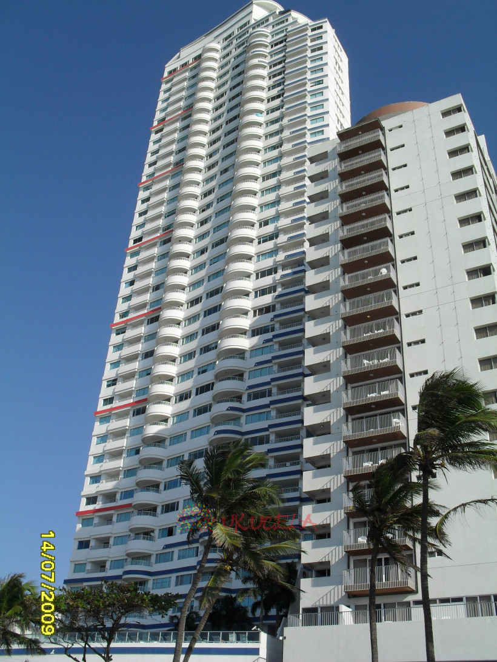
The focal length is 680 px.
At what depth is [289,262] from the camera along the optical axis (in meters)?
78.5

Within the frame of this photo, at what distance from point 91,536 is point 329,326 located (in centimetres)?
3931

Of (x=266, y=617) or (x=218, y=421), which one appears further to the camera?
(x=218, y=421)

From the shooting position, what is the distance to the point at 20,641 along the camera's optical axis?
42031 millimetres

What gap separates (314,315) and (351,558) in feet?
73.9

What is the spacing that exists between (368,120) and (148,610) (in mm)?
49353

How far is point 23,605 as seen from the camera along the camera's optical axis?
4044 centimetres

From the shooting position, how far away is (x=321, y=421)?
52.5 m

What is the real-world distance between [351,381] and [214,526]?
24.0m

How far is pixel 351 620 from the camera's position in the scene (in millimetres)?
40469

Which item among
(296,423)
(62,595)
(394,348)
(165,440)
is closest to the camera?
(62,595)

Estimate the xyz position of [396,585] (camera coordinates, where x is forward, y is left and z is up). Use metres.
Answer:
(41.56, -9.03, -15.55)

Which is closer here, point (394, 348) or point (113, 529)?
point (394, 348)

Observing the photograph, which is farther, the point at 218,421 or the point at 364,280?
the point at 218,421

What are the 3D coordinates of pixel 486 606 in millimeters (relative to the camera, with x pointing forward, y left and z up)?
(35812, -12488, -14477)

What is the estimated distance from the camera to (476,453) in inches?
1120

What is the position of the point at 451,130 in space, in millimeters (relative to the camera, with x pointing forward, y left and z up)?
(60594, -18061, 17819)

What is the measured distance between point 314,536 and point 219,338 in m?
31.1

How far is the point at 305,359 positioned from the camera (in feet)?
185

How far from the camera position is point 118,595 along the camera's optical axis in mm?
41562

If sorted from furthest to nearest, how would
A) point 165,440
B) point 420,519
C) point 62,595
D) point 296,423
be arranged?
point 165,440 > point 296,423 > point 62,595 > point 420,519

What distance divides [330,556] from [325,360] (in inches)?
623

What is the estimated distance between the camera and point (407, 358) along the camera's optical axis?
168ft
